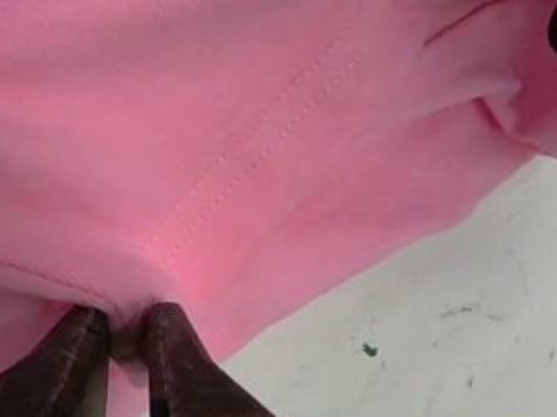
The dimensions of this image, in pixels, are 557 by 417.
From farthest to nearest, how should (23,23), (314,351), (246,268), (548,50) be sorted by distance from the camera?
(314,351) > (548,50) > (246,268) > (23,23)

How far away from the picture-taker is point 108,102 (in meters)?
0.138

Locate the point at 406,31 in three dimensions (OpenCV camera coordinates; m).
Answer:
(0.029, -0.041, 0.178)

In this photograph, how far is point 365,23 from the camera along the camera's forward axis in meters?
0.171

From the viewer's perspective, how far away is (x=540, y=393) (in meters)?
0.318

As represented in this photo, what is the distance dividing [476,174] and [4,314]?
0.433 feet

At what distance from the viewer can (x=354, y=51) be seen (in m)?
0.172

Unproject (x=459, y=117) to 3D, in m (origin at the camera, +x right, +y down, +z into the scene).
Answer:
(0.046, -0.023, 0.203)

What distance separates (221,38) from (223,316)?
0.213 ft

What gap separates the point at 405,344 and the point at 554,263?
77mm

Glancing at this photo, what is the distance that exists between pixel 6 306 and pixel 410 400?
15.9 cm

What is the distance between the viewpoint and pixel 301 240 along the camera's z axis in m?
0.183

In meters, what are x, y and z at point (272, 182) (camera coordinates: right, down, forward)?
(-0.002, -0.006, 0.172)

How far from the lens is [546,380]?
0.317m

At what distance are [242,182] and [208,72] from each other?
0.090ft

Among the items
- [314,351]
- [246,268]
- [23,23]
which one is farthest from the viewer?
[314,351]

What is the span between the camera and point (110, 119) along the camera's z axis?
14.0cm

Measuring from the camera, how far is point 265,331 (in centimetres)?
20.1

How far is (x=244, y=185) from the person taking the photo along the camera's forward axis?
0.549 ft

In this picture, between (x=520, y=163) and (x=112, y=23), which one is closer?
(x=112, y=23)

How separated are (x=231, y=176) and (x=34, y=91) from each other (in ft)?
0.171

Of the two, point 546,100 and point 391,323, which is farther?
point 391,323

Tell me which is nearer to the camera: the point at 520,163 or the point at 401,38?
the point at 401,38
